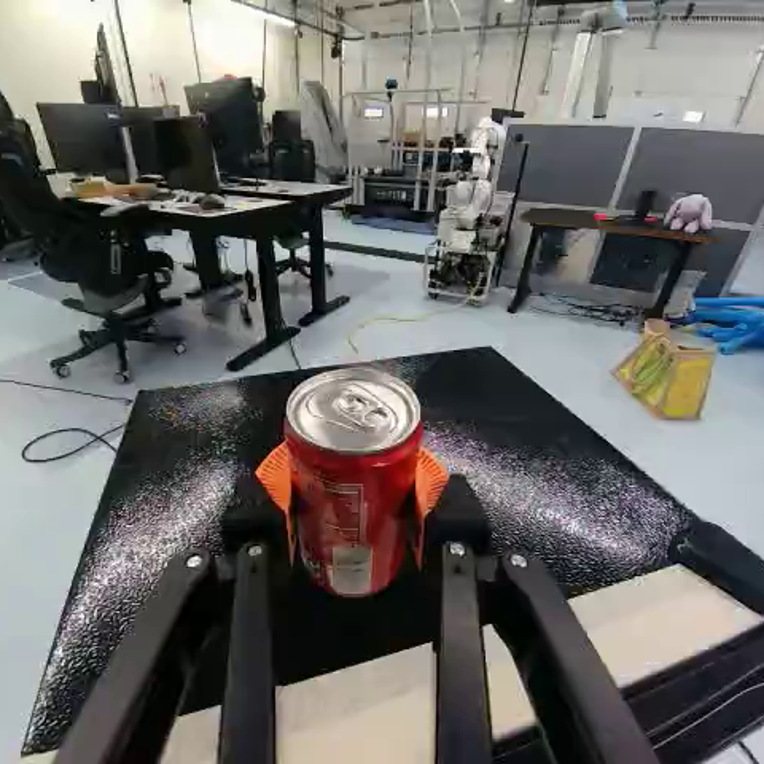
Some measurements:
How wide is the red drink can at column 336, row 510 from the gripper's point of view? Reply in plain English.

The red drink can at column 336, row 510 measures 5.0 cm across.

Does the red drink can at column 336, row 510 or the pale strip at column 674, row 618 sit farther from the camera? Reply in plain English.

Seen from the camera, of the red drink can at column 336, row 510 and the pale strip at column 674, row 618 the further one is the pale strip.

Work out how far the red drink can at column 336, row 510 is from the pale strip at column 674, row 618. Reply in plain English.

Between the red drink can at column 336, row 510 and the pale strip at column 674, row 618, the distance is 24.0 cm.

